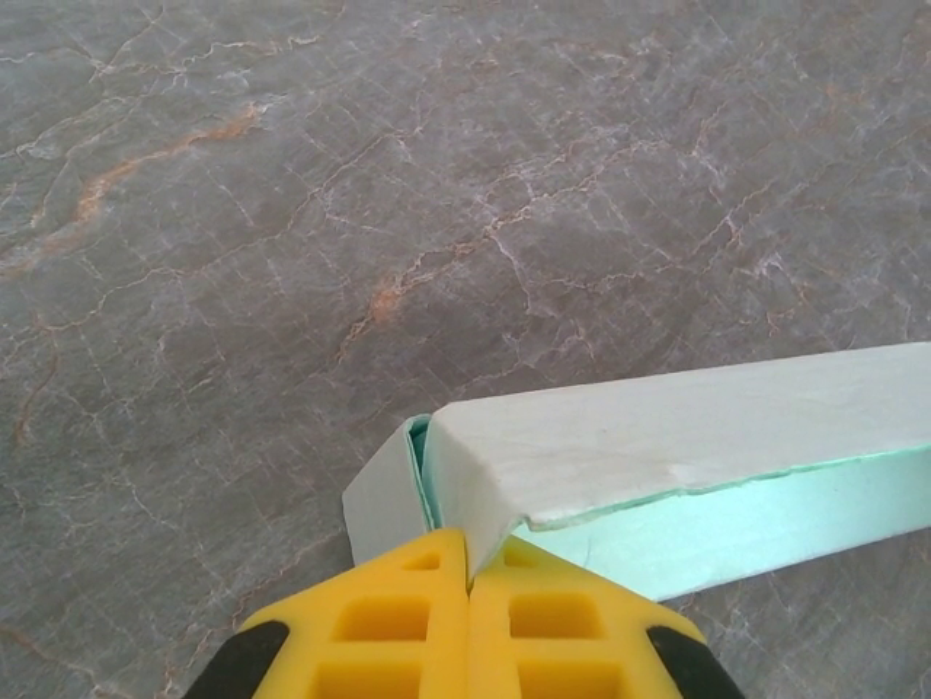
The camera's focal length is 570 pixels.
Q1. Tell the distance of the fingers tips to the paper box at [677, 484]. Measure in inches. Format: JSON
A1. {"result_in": 1.4}

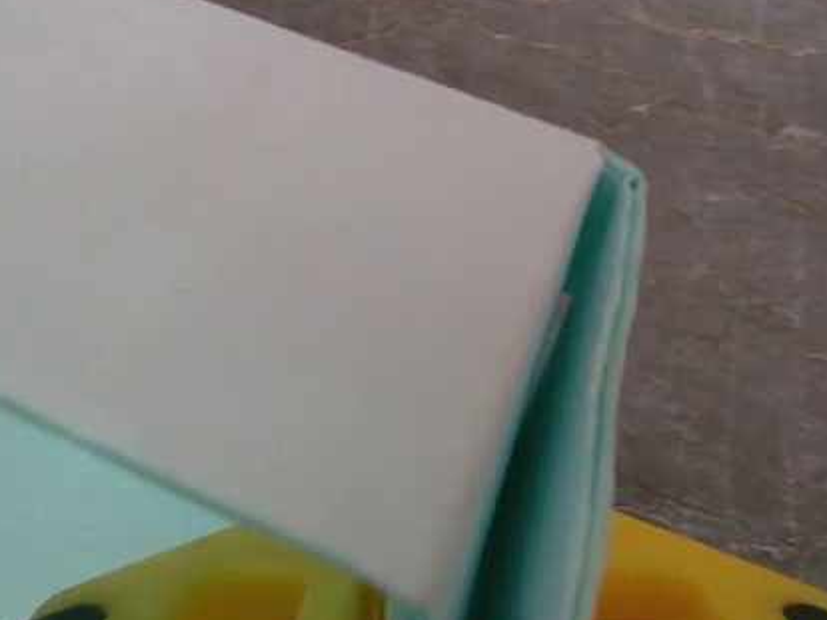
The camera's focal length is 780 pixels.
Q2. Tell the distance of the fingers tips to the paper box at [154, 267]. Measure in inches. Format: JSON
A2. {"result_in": 1.9}

